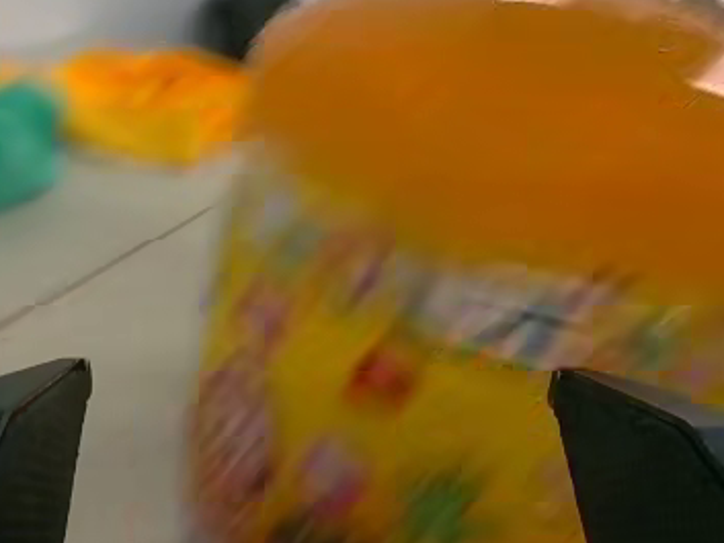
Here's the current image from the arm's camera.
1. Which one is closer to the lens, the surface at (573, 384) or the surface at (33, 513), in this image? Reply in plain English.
The surface at (33, 513) is closer to the camera.
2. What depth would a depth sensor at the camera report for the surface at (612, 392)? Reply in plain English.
Somewhere near 0.09 meters.
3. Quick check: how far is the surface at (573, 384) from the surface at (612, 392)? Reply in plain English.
About 0.01 meters apart.
